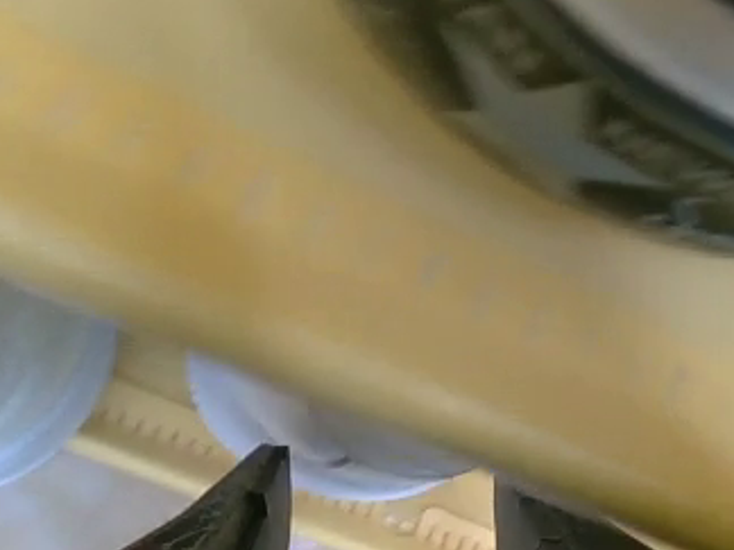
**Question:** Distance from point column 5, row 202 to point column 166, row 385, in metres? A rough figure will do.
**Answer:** 0.16 metres

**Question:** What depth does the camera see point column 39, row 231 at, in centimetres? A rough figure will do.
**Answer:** 5 centimetres

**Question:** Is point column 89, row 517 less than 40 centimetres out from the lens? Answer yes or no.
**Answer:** Yes

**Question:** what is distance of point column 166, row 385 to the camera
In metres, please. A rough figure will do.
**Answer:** 0.20 metres

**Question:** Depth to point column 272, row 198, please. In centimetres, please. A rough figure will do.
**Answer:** 5 centimetres

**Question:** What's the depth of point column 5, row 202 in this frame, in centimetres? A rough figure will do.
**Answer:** 5 centimetres

